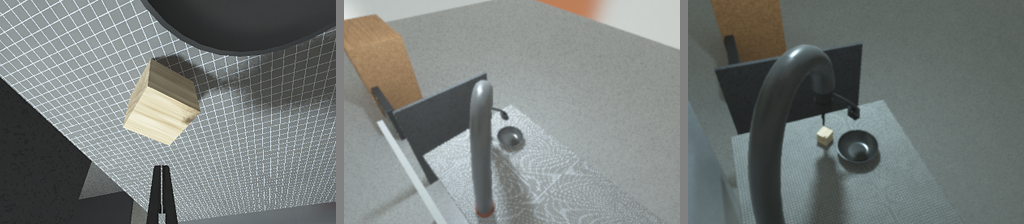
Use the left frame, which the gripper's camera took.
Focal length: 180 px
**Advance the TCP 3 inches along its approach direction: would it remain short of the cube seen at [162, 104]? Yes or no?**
no

